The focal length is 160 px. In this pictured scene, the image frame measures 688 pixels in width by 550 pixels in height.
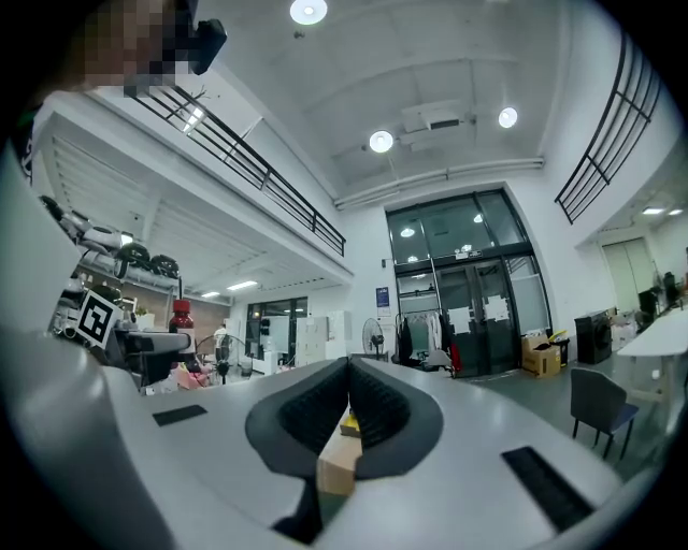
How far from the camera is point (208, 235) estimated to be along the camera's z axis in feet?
7.525

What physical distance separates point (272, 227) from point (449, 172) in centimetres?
464.4

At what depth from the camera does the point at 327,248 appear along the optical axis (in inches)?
124.50

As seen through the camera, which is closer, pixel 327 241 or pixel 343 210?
pixel 327 241

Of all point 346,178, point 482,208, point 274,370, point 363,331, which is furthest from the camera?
point 346,178

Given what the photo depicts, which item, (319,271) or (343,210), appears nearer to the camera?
(319,271)

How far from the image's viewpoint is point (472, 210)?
12.431 ft

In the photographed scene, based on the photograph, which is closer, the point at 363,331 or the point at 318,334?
the point at 363,331

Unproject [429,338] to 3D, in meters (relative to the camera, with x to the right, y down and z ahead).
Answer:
(1.643, 1.223, 2.959)

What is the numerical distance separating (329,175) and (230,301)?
21.872 feet

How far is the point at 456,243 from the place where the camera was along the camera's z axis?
148.73 inches

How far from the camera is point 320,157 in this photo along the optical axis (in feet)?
13.109

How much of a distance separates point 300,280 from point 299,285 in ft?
1.369

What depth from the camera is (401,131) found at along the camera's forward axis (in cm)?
330.1

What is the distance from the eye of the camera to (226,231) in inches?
89.93

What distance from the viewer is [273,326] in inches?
213.77

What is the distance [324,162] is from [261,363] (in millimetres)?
6843

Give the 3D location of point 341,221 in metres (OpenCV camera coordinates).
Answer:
(-0.212, -1.816, 5.020)

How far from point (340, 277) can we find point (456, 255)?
2947 millimetres

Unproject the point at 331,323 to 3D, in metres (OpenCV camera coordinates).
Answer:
(-0.396, 1.108, 3.838)

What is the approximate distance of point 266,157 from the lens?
248.6 centimetres

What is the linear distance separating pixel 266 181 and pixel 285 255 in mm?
1301

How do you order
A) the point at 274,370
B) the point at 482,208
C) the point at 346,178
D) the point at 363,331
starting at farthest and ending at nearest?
the point at 346,178 → the point at 274,370 → the point at 482,208 → the point at 363,331
